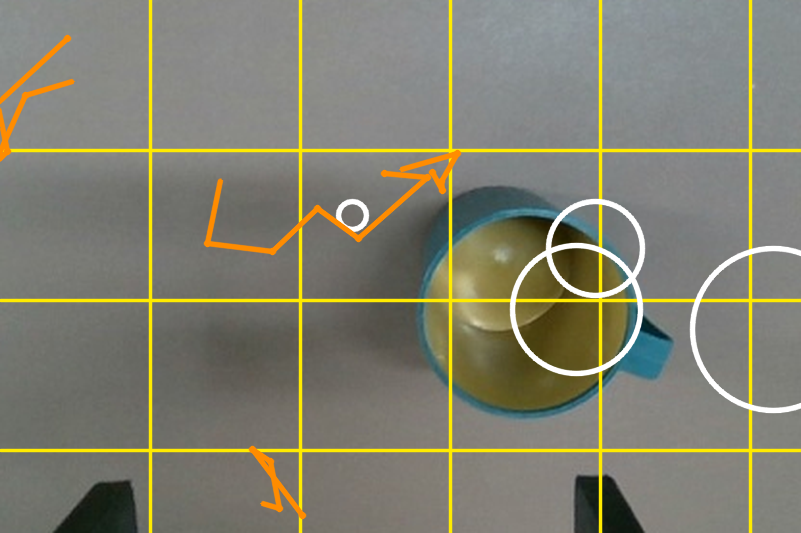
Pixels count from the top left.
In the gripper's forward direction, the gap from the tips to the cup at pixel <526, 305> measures 8.2 in.
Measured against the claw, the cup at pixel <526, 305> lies right.
